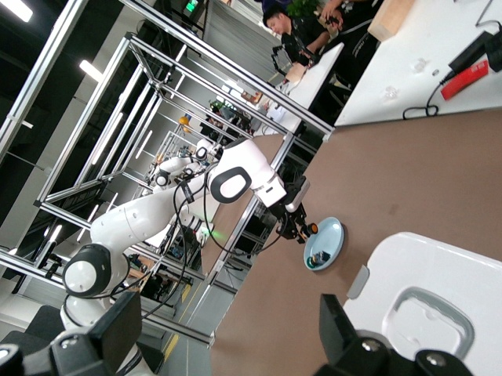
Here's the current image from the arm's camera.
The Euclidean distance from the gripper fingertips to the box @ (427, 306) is 0.364 m.
